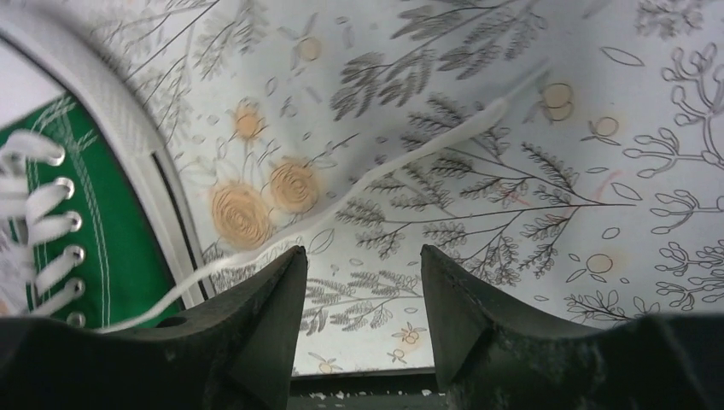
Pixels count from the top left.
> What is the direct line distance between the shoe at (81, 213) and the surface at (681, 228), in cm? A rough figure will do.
27
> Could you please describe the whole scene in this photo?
A green shoe with white laces and a white sole edge is partly in view on the left, resting on a pale surface printed with leafy branches and round orange and yellow flowers. One white lace stretches diagonally across the surface towards the upper right, ending in a clear tip. Two dark gripper fingers reach in from the bottom of the view.
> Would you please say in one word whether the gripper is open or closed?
Open
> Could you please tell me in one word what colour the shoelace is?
White
